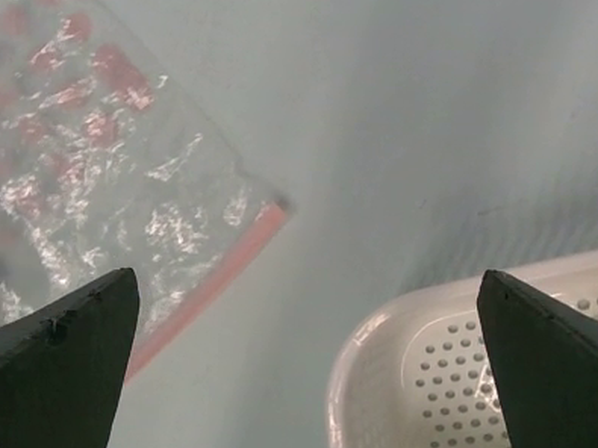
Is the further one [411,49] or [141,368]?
[141,368]

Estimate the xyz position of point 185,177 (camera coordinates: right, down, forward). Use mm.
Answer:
(-88, -36, 458)

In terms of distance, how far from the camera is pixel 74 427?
11.2 cm

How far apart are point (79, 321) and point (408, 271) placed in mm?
329

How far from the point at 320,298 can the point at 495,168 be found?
6.07 inches

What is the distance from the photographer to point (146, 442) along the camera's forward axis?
1.566ft

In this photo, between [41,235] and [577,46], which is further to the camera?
[41,235]

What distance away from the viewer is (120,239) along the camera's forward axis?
0.475 m

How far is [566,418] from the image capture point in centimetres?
9.8

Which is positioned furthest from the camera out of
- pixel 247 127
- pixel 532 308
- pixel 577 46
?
pixel 247 127

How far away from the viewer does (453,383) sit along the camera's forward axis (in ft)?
1.315

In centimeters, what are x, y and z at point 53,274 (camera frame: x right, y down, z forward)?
(-20.2, 4.1, 49.1)

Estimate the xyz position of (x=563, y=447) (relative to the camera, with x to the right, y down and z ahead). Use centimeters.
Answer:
(4.5, 3.8, 10.0)

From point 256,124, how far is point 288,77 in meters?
0.042

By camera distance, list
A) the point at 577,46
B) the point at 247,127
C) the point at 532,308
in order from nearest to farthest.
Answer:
the point at 532,308
the point at 577,46
the point at 247,127

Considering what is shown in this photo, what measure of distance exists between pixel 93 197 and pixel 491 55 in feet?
1.053

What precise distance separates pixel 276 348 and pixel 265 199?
4.41 inches

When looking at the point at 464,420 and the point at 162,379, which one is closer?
the point at 464,420

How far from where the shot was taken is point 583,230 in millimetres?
389

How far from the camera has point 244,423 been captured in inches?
17.96

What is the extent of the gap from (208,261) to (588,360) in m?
0.384

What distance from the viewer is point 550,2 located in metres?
0.382

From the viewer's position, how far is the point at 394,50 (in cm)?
41.2
